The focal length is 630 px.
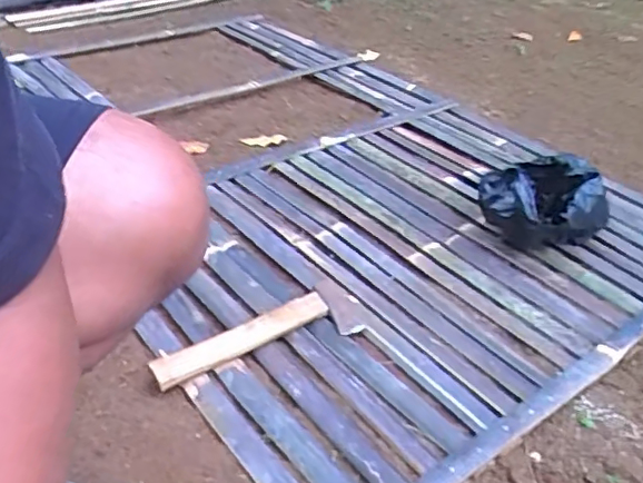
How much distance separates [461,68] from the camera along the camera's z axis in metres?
1.664

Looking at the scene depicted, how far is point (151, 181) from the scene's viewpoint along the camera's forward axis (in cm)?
37.4

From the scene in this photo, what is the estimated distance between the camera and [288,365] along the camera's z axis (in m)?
0.769

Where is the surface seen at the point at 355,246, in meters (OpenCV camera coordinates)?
(0.053, 0.008, 0.987)

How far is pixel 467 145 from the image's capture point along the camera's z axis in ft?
4.202

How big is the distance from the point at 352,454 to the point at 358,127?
2.780 ft

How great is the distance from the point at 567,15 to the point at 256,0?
1097 mm

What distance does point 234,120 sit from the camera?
1381 millimetres

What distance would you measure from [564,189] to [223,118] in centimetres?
73.8

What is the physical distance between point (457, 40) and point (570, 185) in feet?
3.321

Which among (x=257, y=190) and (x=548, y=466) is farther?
(x=257, y=190)

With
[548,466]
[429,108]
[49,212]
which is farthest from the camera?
[429,108]

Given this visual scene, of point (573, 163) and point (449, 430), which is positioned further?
point (573, 163)

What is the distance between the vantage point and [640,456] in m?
0.681

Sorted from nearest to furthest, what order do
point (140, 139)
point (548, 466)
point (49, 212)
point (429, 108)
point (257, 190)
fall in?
1. point (49, 212)
2. point (140, 139)
3. point (548, 466)
4. point (257, 190)
5. point (429, 108)

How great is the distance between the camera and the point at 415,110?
138.7cm

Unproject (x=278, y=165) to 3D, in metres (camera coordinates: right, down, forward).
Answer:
(-0.080, -0.143, 1.175)

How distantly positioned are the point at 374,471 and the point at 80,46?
4.706ft

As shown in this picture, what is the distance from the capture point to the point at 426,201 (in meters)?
1.095

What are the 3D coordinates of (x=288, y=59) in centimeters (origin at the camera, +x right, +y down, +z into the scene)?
(-8.9, -49.2, 169.5)

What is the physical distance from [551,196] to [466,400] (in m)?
0.431

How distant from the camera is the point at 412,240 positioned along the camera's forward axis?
3.281ft
